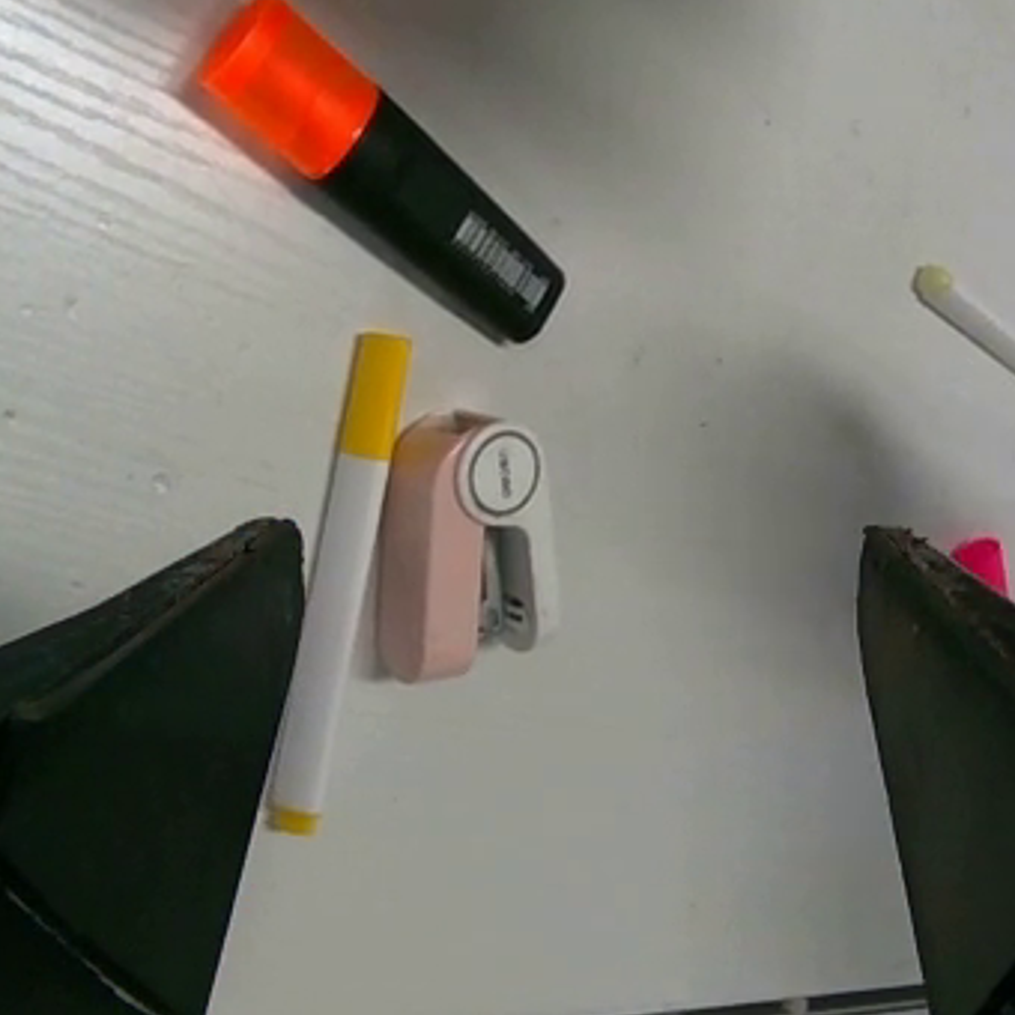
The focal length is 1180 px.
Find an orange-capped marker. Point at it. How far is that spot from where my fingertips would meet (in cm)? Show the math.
Where the fingertips would meet: at (574, 549), depth: about 14.9 cm
Orange-capped marker: at (276, 76), depth: about 24.7 cm
Forward = object depth - fingertip depth = 24.7 - 14.9 = 9.8 cm
Right of the fingertips: about -6.7 cm
Down from the fingertips: about -8.9 cm
Total distance = sqrt(forward^2 + right^2 + down^2) = sqrt(9.8^2 + (-6.7)^2 + (-8.9)^2) = 14.8 cm
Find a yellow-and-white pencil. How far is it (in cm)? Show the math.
Pixel: (377, 389)
Opposite edges: (287, 830), (387, 335)
Span in pixels = sqrt((387 - 287)^2 + (830 - 335)^2) = 505 px
Physical span: about 12.3 cm
Depth = focal length * physical span / span in pixels = 1180 * 12.3 / 505 = 28.7 cm
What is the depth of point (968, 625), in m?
0.105
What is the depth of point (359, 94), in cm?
26.0
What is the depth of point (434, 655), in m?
0.284
